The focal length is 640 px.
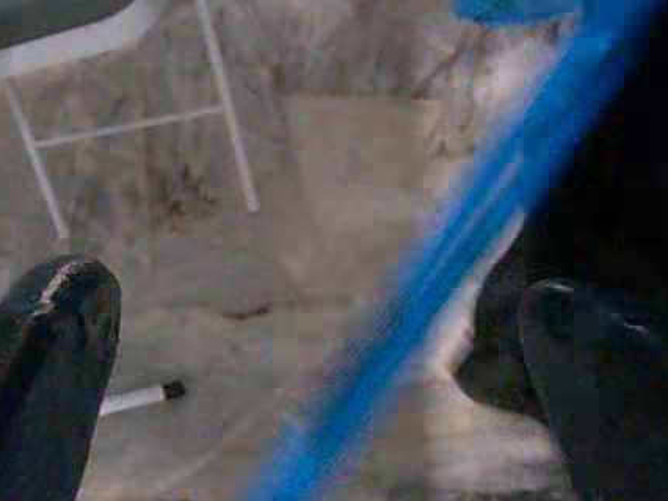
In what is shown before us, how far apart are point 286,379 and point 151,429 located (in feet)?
0.702

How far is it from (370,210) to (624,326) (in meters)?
0.961

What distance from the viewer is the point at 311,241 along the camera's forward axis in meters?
1.025

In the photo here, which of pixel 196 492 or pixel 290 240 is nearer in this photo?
pixel 196 492

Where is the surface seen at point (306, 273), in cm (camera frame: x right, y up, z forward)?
(-4.6, -3.6, 98.8)

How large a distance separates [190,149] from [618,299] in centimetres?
121.3

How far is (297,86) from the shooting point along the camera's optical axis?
127.8 cm

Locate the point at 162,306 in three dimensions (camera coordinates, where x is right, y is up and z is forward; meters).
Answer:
(-0.285, -0.092, 1.017)

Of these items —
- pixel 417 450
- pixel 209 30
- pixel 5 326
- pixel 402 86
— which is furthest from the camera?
pixel 402 86

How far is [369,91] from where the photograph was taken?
1.222m

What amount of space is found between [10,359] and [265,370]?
2.825 feet

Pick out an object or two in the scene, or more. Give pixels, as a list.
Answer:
- blue hanger (477, 215)

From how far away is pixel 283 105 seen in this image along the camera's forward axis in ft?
4.114

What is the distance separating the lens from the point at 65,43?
0.848m

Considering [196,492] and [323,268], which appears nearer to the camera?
[196,492]

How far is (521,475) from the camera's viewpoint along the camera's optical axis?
0.768 m

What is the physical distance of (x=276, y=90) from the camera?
1290mm

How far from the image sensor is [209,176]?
117.4 centimetres
